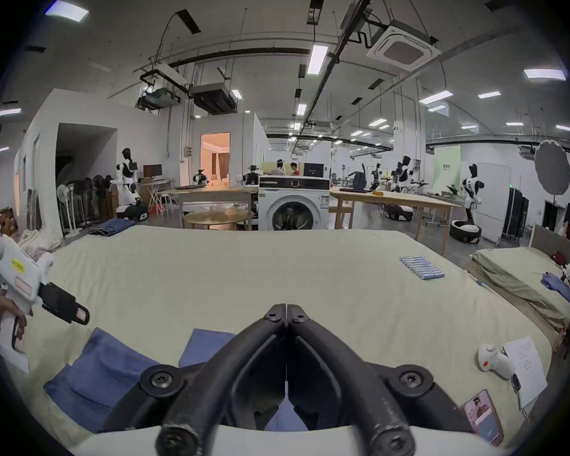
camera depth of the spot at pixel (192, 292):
43.9 cm
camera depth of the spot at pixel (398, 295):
43.6 cm
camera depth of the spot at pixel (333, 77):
560.6 cm
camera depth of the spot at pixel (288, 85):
666.2 cm
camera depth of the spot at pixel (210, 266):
58.2 cm
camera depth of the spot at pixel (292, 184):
142.3 cm
